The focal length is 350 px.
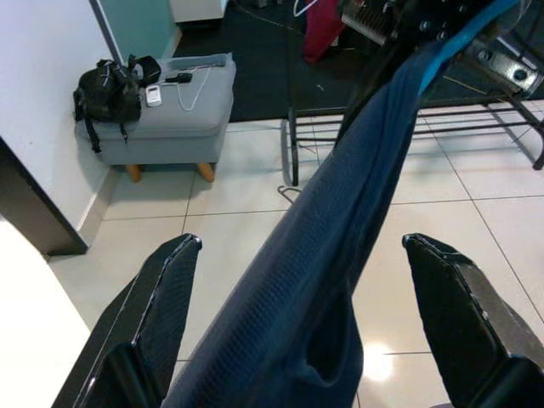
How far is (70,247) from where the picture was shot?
1.102 metres

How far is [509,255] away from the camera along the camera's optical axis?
1104 millimetres

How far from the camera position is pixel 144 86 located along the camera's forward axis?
1.219 m

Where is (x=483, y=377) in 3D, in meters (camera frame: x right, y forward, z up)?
(0.042, 0.068, -0.036)

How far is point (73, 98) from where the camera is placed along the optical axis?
111.3 centimetres

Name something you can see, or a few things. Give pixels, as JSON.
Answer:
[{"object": "grey stool", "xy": [171, 118]}]

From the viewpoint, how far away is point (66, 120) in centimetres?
108.3

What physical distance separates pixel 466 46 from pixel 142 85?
1229 mm

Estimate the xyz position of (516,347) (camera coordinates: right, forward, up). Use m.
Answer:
(0.046, 0.064, -0.028)

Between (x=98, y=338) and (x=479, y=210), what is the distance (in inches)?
56.11

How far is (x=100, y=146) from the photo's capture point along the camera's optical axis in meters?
1.134

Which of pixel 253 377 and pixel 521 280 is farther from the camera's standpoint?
pixel 521 280

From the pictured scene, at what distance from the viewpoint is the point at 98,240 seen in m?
1.192

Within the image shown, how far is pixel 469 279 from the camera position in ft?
0.260

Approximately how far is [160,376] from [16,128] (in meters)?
1.100

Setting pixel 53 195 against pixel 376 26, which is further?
pixel 53 195

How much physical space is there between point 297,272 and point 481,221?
133.1 centimetres
